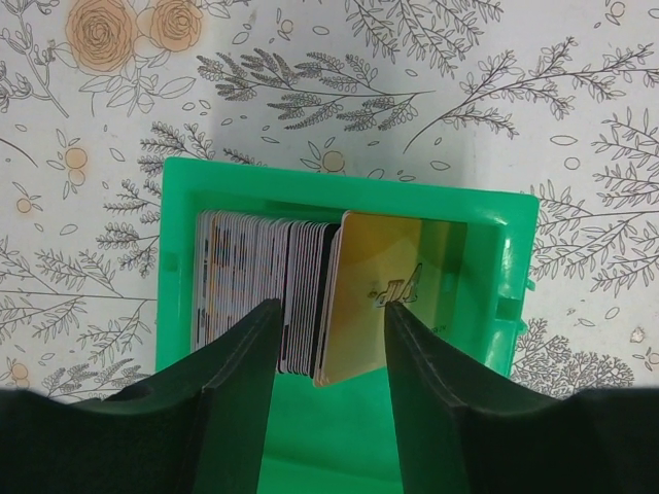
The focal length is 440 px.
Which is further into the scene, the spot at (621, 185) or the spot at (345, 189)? That would be the spot at (621, 185).
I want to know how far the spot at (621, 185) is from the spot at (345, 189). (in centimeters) Roughly 14.0 cm in a straight line.
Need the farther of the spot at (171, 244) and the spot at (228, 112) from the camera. I think the spot at (228, 112).
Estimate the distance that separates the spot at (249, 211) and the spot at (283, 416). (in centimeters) Approximately 13.2 cm.
